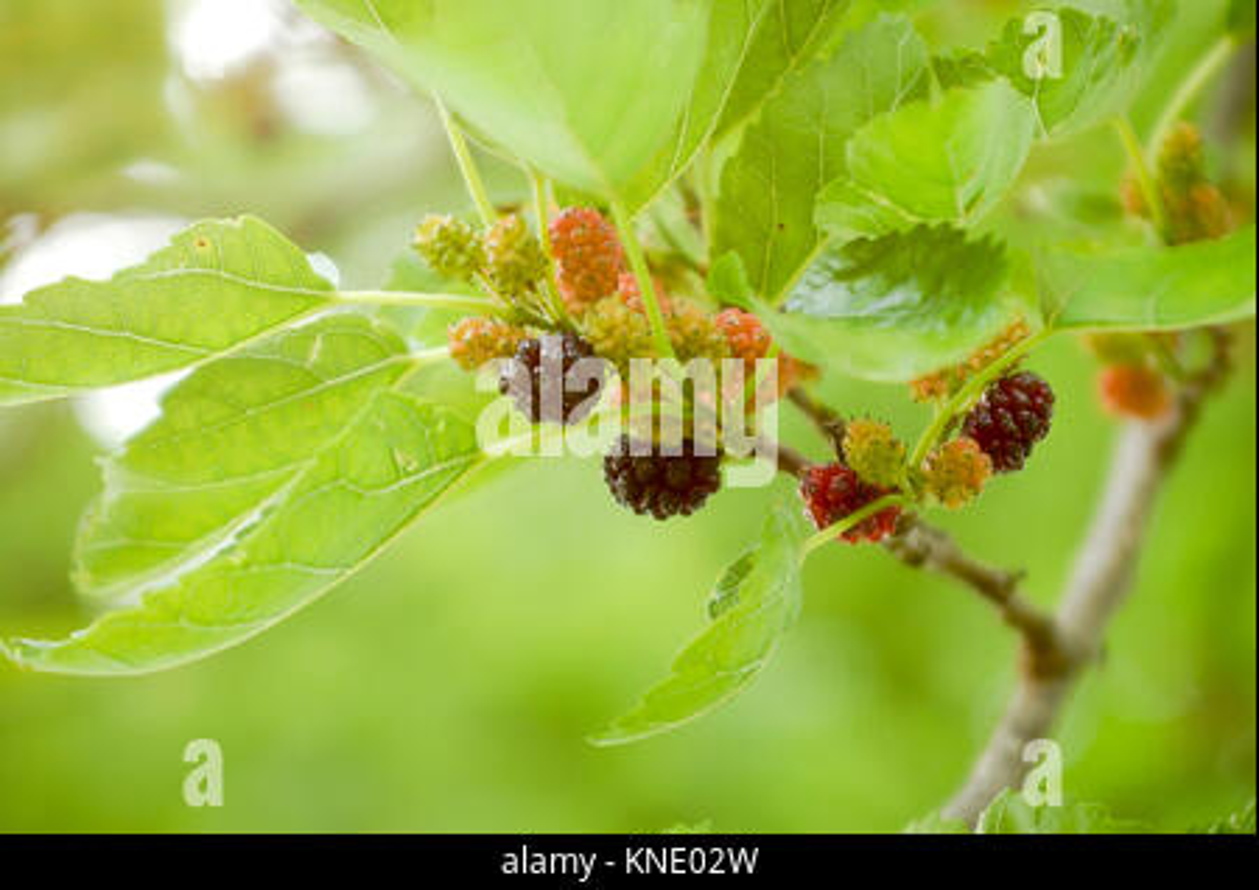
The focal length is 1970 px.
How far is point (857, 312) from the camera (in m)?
0.24
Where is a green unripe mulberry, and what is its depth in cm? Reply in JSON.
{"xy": [513, 258], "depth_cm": 25.7}
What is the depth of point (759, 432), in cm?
27.7
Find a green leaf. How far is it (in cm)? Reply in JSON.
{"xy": [230, 449], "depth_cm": 29.2}
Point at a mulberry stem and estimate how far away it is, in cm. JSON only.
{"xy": [969, 396], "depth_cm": 26.2}
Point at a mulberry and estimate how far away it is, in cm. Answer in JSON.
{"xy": [555, 379], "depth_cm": 25.8}
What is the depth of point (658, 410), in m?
0.26
